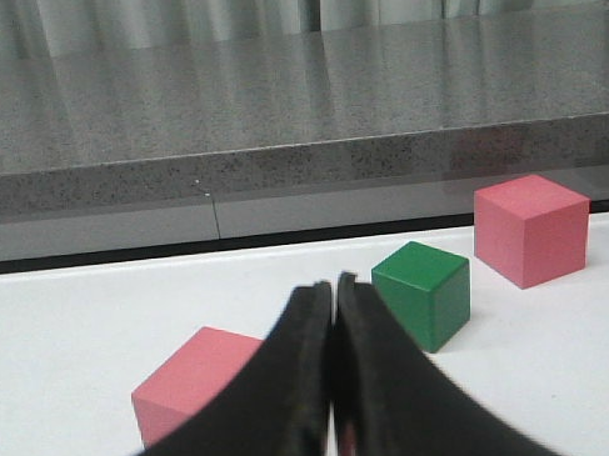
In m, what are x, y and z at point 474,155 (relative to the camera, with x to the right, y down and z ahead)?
(0.145, -0.062, 0.516)

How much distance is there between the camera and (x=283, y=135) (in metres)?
0.55

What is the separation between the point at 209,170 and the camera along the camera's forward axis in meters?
0.53

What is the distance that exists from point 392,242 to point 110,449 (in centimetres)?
27.8

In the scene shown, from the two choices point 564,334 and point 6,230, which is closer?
point 564,334

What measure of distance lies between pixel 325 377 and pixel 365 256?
0.43 metres

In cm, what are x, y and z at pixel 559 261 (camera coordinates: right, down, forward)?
(19.0, 2.5, 45.6)

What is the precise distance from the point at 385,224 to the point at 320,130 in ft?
0.34

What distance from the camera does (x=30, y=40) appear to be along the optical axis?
3.931 feet

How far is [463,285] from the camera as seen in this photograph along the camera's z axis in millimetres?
412

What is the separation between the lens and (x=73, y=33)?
1166 millimetres

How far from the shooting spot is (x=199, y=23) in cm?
117.8

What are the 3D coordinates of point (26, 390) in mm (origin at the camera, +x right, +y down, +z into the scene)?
(-183, 107, 430)

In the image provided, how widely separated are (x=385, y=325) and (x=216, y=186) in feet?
1.51

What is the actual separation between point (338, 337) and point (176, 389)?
0.23 metres

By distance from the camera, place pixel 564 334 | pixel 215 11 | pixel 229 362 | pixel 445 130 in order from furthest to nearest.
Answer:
1. pixel 215 11
2. pixel 445 130
3. pixel 564 334
4. pixel 229 362

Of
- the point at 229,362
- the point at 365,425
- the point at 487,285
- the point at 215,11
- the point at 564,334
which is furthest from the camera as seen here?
the point at 215,11

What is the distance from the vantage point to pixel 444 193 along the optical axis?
535mm

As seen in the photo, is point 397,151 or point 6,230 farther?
point 6,230

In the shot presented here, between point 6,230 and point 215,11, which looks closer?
point 6,230

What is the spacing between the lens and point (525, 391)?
0.37 meters

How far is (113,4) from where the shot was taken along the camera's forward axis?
1147mm

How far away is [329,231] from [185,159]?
0.470 ft
